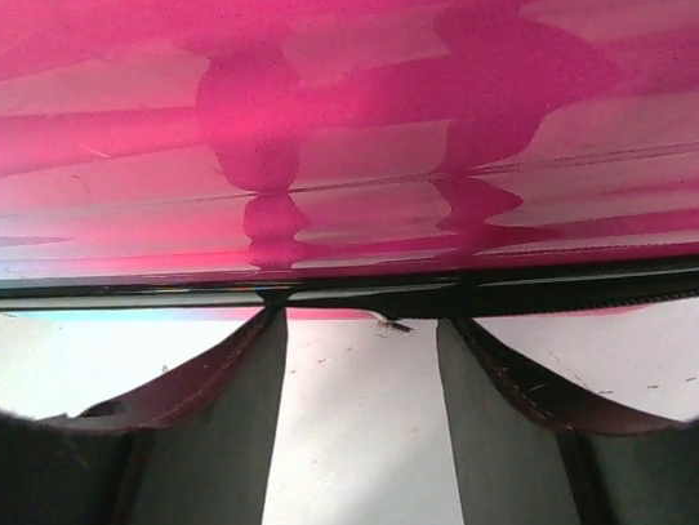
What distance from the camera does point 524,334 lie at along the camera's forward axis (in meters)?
0.233

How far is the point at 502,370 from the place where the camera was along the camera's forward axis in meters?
0.092

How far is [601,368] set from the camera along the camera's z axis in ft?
0.724

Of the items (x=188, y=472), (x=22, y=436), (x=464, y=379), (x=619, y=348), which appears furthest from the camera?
(x=619, y=348)

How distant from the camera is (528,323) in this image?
23.4cm

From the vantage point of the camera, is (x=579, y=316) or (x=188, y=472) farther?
(x=579, y=316)

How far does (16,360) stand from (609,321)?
0.321 m

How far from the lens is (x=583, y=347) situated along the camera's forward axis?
0.739 feet

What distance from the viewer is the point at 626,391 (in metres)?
0.215

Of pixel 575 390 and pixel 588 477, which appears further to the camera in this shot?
pixel 575 390

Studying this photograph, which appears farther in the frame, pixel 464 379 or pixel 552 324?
pixel 552 324

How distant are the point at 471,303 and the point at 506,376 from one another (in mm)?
46

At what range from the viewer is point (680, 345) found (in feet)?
0.711

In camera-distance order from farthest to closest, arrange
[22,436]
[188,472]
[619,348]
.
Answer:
[619,348] > [188,472] > [22,436]

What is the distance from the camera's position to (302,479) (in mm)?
235

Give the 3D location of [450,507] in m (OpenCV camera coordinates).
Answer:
(0.044, 0.107, 0.216)

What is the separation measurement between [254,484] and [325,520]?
5.56 inches

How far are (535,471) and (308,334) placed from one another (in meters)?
0.205

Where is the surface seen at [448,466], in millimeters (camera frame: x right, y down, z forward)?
(44, 91, 223)

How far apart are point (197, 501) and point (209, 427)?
0.033ft

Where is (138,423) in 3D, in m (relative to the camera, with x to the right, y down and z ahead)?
(-0.028, 0.022, 0.068)

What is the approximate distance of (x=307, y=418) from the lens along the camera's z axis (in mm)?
244
